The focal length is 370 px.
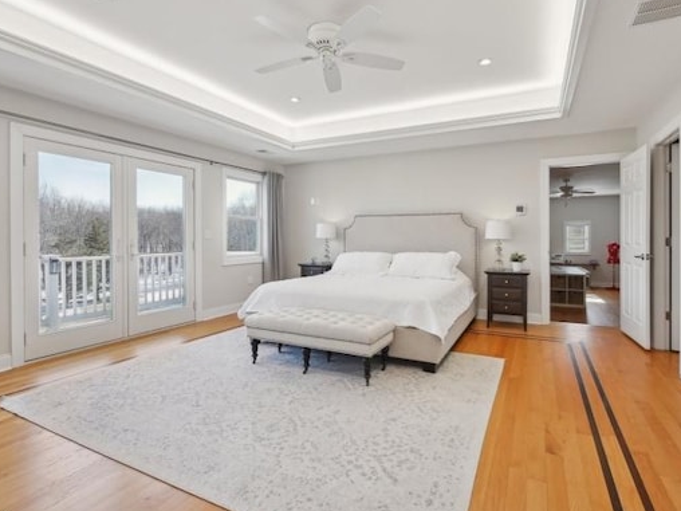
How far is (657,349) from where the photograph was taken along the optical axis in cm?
378

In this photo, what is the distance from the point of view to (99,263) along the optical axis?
4541 millimetres

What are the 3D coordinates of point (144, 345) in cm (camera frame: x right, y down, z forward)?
(-223, 102, 448)

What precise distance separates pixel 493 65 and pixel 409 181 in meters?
2.46

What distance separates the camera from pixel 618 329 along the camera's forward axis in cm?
463

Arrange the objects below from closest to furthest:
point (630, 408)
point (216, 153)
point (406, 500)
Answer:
point (406, 500) < point (630, 408) < point (216, 153)

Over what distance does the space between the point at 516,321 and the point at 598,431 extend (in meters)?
3.05

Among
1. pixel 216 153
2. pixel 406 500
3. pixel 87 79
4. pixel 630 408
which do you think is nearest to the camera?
pixel 406 500

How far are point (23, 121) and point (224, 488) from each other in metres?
3.96

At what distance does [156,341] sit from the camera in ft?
15.2

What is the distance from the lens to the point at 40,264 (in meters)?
4.05

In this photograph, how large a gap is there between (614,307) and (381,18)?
20.5 ft

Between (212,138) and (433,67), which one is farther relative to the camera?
(212,138)

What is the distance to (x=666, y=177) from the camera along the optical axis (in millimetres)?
3726

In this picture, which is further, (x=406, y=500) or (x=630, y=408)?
(x=630, y=408)

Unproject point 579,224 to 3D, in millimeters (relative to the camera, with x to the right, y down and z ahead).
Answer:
(6691, -869, 9951)

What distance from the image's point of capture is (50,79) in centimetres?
344

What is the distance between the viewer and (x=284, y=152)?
5.96 m

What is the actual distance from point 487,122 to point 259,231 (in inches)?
166

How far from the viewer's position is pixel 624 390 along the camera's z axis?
283cm

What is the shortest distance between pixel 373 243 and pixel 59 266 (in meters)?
4.04

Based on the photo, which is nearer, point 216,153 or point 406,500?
point 406,500

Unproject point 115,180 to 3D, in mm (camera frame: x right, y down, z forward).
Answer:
(-2624, -893, 4581)
